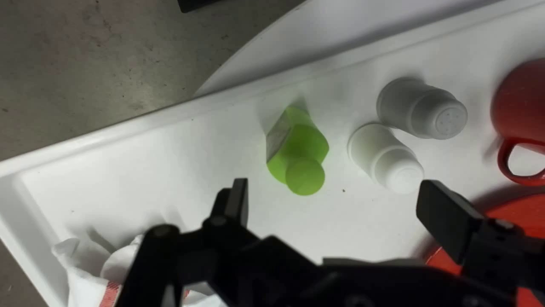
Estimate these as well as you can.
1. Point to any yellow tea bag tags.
not in view
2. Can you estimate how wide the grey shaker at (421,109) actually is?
4.0cm
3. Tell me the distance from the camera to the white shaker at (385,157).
22.5cm
